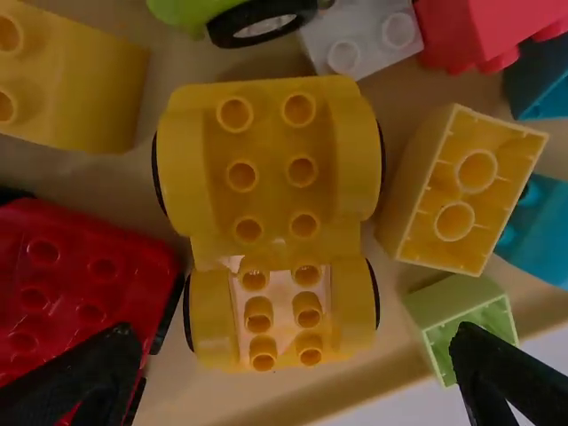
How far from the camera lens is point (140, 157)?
0.367 feet

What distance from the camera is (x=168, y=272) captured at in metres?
0.11

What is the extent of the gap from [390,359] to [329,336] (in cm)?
5.2

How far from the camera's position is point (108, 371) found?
0.08m

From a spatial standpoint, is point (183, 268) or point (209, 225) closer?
point (209, 225)

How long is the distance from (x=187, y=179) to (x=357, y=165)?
0.04 m

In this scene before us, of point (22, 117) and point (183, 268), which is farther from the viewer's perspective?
point (183, 268)

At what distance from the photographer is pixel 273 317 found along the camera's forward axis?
110mm

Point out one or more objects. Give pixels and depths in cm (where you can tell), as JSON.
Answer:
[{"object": "upturned yellow brick", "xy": [461, 188], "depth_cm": 10.3}, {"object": "blue brick", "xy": [542, 231], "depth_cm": 11.6}, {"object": "red brick", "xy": [487, 32], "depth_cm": 8.0}, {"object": "grey brick", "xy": [364, 35], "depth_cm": 9.7}, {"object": "light green brick", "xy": [461, 319]}]

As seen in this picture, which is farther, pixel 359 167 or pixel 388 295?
pixel 388 295

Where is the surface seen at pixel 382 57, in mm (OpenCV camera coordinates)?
(26, -46, 100)

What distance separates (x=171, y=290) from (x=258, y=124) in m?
0.06

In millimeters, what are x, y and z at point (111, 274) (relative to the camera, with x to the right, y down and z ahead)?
(-55, 18, 105)

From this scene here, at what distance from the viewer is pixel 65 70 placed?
84 mm

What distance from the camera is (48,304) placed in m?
0.10

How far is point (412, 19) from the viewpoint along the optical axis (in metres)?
0.10

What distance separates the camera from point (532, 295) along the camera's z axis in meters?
0.14

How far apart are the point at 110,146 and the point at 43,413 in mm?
68
